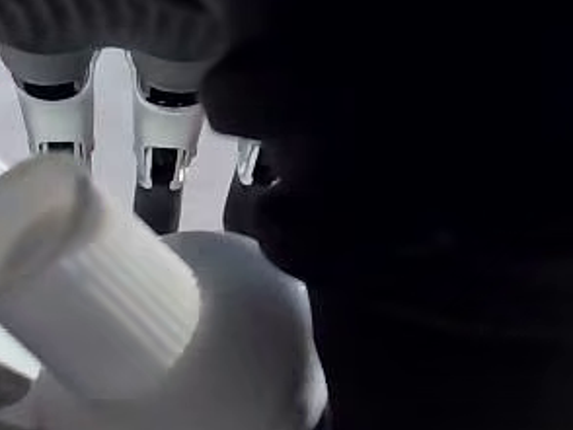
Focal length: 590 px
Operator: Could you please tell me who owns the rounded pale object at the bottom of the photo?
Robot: I'm sorry, but I can't tell who owns it from the photo.
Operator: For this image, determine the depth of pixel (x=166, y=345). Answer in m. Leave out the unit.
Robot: 0.082
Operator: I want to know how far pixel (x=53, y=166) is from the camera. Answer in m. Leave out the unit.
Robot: 0.078
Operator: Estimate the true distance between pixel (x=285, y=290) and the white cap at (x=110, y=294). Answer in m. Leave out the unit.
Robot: 0.027
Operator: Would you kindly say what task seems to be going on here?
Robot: Possibly handling a bottle-like object
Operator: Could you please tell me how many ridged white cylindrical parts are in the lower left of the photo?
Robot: There is one ridged white cylindrical part there.
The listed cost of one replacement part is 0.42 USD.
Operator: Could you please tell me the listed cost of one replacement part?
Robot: The listed cost of one replacement part is 0.42 USD.
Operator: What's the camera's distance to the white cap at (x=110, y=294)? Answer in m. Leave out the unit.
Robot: 0.077
